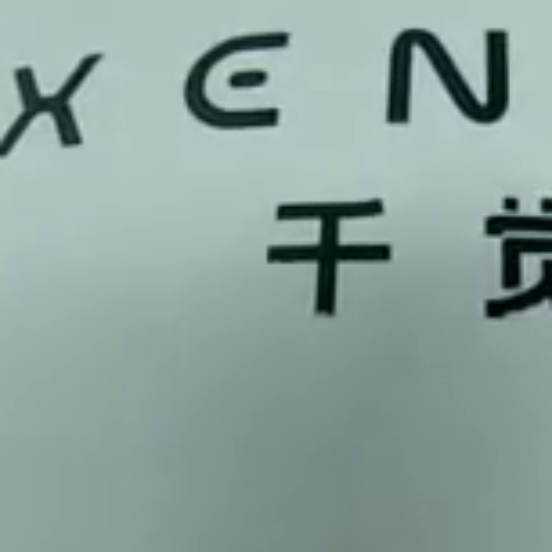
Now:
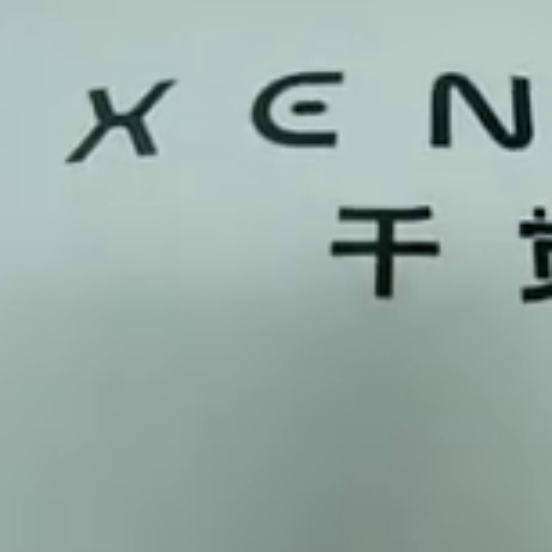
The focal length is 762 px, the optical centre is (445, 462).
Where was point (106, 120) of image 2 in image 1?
moved
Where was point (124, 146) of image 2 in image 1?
moved
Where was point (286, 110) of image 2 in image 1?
moved
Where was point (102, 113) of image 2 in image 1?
moved
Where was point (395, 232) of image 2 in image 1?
moved
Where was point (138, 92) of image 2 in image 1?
moved
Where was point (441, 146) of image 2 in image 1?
moved
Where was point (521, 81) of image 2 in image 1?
moved
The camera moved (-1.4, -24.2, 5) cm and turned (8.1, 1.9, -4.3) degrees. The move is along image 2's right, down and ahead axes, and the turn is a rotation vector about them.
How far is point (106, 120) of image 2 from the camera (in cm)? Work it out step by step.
In image 1: it moved, so can't triangulate
Estimated depth ≈ 8.9 cm
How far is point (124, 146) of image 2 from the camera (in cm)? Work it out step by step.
In image 1: it moved, so can't triangulate
Estimated depth ≈ 8.9 cm
